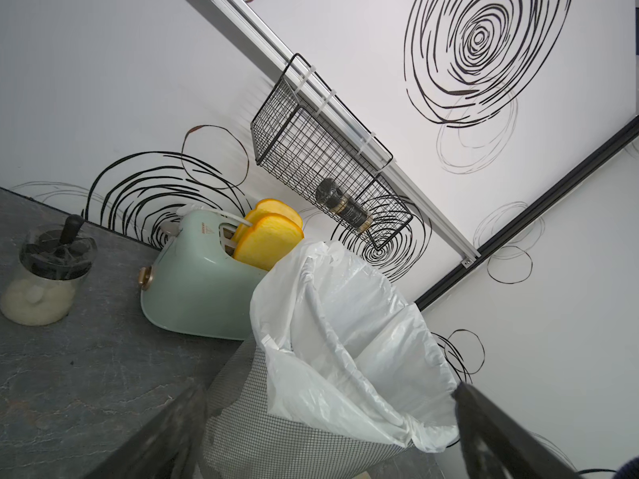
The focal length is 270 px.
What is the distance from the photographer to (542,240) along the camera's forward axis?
75.9 cm

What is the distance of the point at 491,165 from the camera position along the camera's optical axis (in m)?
0.67

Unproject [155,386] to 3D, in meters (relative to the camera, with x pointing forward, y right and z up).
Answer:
(0.381, -0.230, -0.194)

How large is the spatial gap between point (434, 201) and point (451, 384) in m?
0.46

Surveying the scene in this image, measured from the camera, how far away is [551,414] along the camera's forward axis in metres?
0.61

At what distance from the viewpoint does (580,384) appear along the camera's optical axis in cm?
59.0

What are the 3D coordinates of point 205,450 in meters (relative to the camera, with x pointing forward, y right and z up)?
(0.354, -0.150, -0.262)

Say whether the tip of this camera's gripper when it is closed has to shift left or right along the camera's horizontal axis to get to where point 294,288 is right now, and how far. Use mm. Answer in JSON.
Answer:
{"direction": "left", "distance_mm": 29}

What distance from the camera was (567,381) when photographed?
0.61 m

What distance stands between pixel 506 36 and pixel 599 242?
0.55 m

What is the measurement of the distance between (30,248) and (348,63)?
0.49 metres

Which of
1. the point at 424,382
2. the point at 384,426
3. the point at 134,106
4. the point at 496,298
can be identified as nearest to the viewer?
the point at 384,426

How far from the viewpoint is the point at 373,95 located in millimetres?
506

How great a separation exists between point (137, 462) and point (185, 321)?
1.332 ft

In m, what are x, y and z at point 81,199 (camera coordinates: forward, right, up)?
(0.492, -0.425, 0.066)

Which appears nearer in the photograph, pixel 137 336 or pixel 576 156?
pixel 137 336

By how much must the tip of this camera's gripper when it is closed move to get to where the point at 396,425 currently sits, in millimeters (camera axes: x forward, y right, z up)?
(124, 62, -94)

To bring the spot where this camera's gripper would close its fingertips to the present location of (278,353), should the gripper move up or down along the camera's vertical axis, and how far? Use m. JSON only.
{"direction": "down", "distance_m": 0.040}

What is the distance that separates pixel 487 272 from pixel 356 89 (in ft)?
2.25

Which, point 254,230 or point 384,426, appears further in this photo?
point 254,230

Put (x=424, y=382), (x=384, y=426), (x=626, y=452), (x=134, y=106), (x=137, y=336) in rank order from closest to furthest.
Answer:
(x=384, y=426), (x=424, y=382), (x=137, y=336), (x=134, y=106), (x=626, y=452)

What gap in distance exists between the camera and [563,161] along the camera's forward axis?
2.356 ft

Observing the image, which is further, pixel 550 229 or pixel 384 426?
pixel 550 229

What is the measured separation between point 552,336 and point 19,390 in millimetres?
993

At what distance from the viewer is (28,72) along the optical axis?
38.3 centimetres

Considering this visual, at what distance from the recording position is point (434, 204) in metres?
0.66

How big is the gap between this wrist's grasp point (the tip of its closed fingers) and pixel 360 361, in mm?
377
